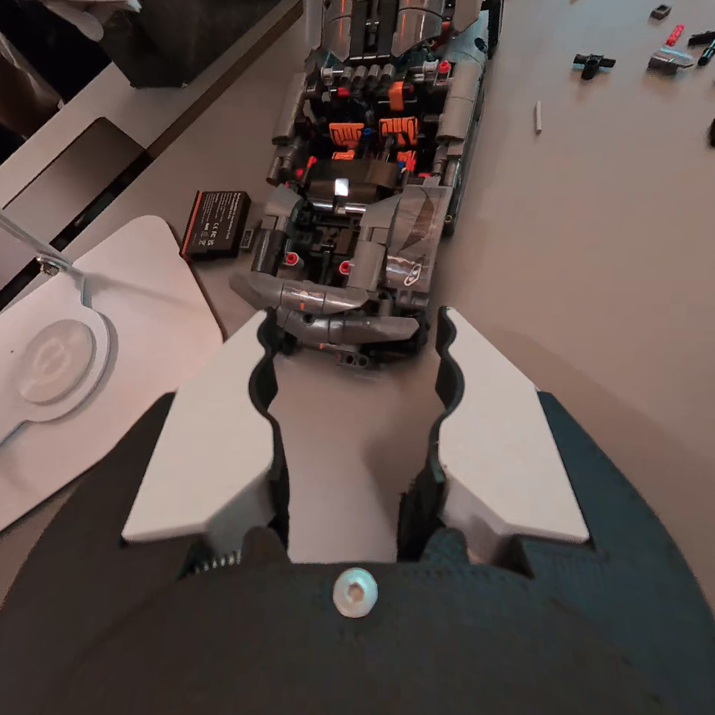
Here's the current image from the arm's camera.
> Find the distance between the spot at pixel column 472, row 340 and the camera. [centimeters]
It's roughly 11.0 cm from the lens.
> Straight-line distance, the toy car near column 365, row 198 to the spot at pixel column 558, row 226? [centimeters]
Close to 11.2 cm.
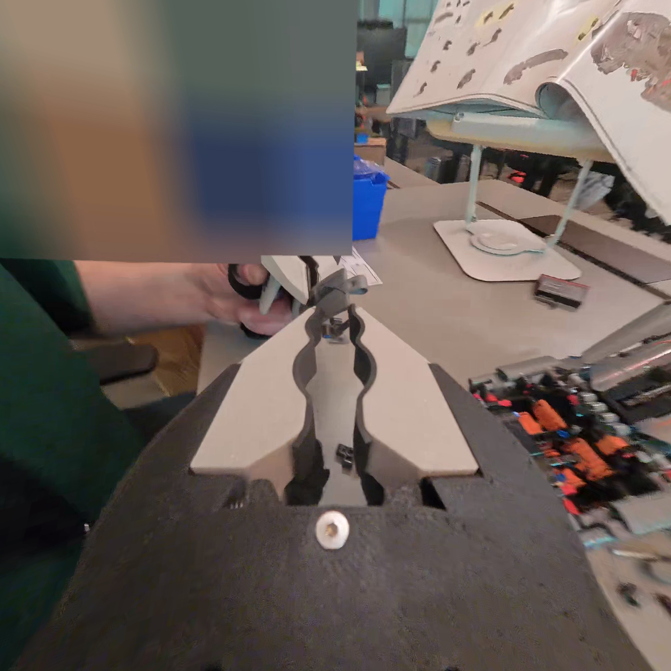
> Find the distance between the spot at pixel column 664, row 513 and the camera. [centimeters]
It's roughly 15.4 cm from the lens.
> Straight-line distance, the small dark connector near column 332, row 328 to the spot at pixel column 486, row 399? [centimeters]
Close to 14.3 cm.
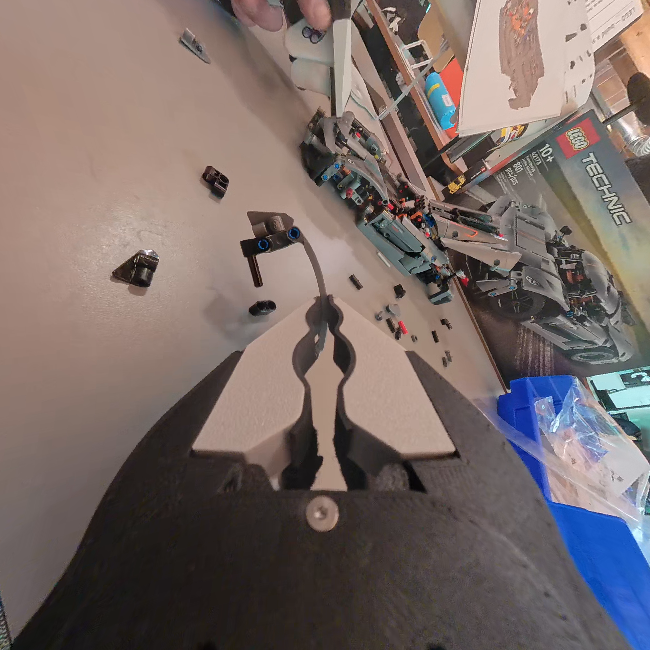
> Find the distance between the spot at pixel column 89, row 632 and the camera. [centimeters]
It's roughly 3.7 cm from the lens.
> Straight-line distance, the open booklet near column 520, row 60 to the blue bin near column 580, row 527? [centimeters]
Close to 58.7 cm.
